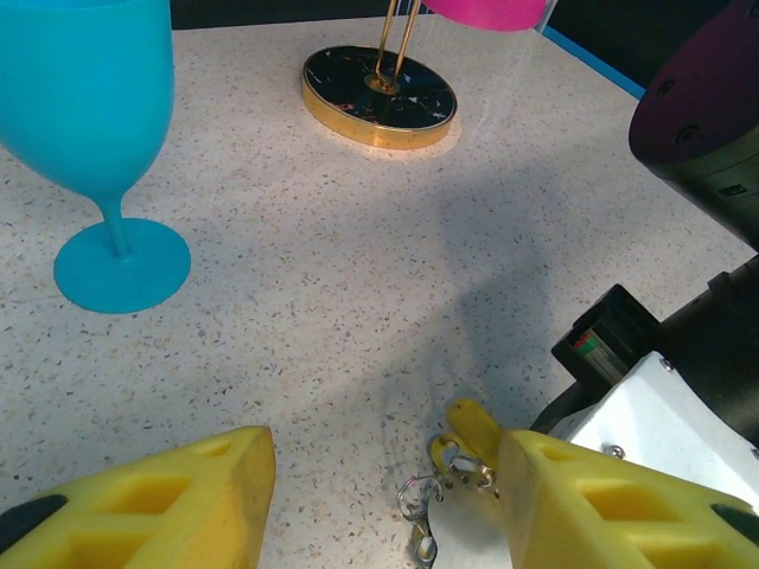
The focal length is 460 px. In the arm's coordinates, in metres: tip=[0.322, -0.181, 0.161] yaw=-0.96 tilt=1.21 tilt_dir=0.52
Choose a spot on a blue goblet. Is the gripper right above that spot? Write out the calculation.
Blue goblet: pixel (85, 64)
Going straight down, the gripper lands: below the image
Gap right in the image ≈ -0.106 m
Gap up in the image ≈ 0.121 m
Image right, in the arm's axes = (cos(yaw), sin(yaw)) = (cos(-0.96), sin(-0.96)) = (0.574, -0.819)
Image up, in the arm's axes = (-sin(yaw), cos(yaw)) = (0.819, 0.574)
Move = gap right · image right + gap up · image up = -0.106 · (0.574, -0.819) + 0.121 · (0.819, 0.574) = (0.038, 0.156) m
New position = tip + move = (0.322, -0.181) + (0.038, 0.156) = (0.360, -0.025) m
Distance to move = √(0.038² + 0.156²) = 0.161 m
Lined up (within 0.02 m)? 0.161 ≥ 0.02, so no
